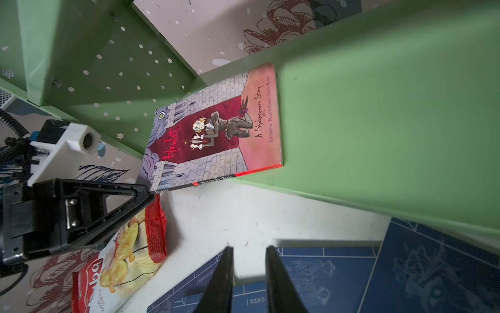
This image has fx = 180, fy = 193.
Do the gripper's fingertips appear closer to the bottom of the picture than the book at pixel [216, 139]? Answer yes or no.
yes
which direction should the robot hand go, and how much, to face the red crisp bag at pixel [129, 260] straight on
22.8 centimeters left and 22.7 centimeters down
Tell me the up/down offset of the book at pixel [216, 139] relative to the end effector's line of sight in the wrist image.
1.2 centimeters up
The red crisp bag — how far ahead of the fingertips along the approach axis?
14.9 centimeters
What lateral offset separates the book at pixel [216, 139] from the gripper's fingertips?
3.9 centimeters left
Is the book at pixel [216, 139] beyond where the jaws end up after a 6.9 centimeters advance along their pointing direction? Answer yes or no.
yes
